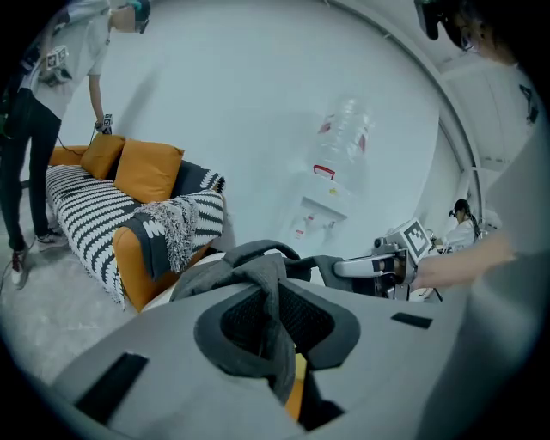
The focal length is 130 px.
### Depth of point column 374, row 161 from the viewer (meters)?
Estimated at 0.791 m.

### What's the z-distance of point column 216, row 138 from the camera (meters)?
It's about 0.730 m away.

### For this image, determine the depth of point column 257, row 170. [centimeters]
Around 80.4 cm.

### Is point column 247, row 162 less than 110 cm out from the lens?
yes

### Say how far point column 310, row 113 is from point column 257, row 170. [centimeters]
~52.0 cm

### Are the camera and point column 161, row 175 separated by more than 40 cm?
yes

